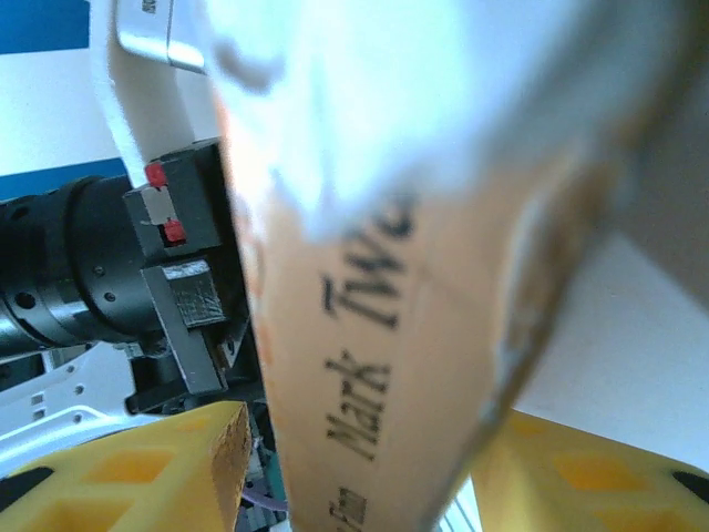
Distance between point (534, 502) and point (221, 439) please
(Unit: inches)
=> Around 2.0 inches
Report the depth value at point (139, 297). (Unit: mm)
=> Around 135 millimeters
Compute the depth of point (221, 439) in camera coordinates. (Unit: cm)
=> Around 7.6 centimeters
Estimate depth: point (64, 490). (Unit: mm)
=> Around 58 millimeters
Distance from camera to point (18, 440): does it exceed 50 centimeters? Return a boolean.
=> False
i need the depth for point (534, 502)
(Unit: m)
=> Around 0.061 meters
